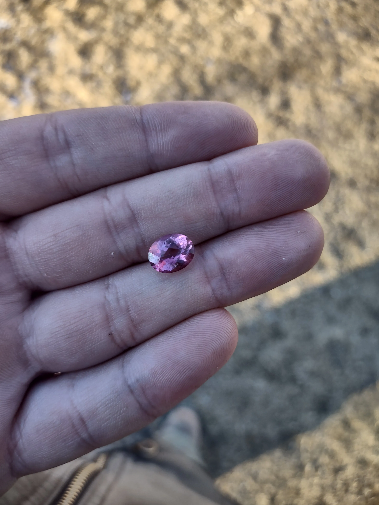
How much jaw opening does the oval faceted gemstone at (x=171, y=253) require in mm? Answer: 9
